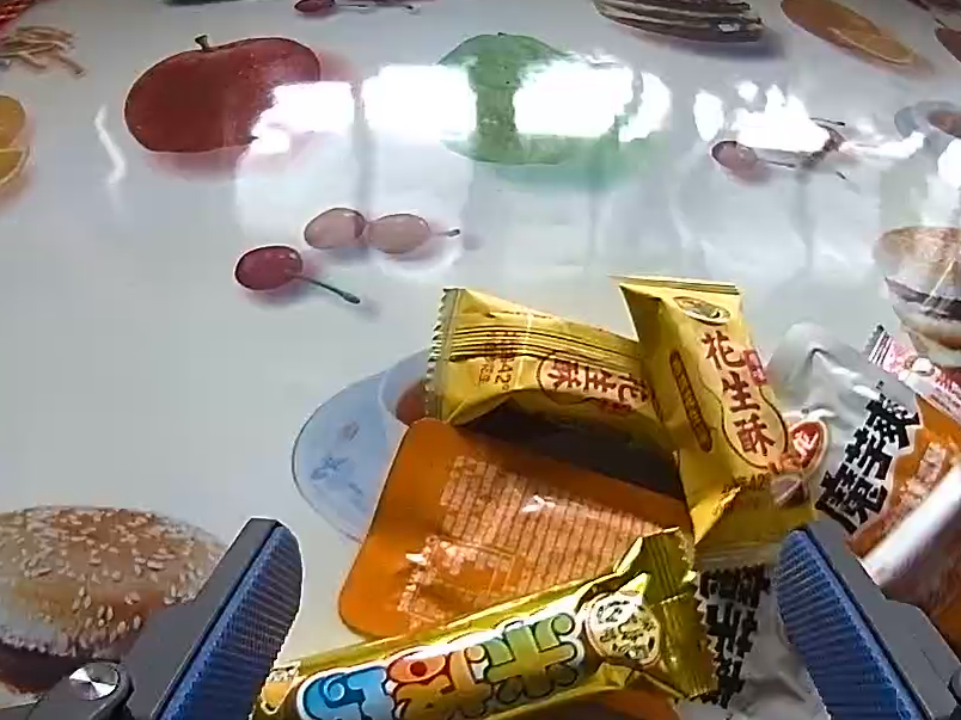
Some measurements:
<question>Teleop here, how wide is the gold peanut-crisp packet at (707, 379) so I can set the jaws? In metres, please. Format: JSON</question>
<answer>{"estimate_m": 0.026}</answer>
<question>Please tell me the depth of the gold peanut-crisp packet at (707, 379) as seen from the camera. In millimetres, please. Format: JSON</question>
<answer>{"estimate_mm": 164}</answer>
